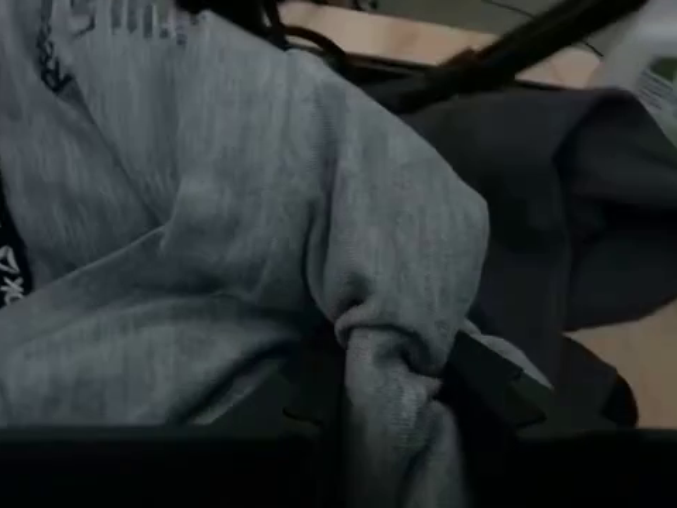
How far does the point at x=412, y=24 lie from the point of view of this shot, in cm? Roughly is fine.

43 cm

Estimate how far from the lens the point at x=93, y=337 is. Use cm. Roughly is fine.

11 cm

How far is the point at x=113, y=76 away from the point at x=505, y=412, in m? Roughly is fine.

0.12 m

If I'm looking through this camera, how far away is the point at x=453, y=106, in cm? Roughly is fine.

18 cm

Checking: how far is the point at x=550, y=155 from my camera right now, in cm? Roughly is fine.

16 cm

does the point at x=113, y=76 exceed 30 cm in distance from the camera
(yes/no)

No

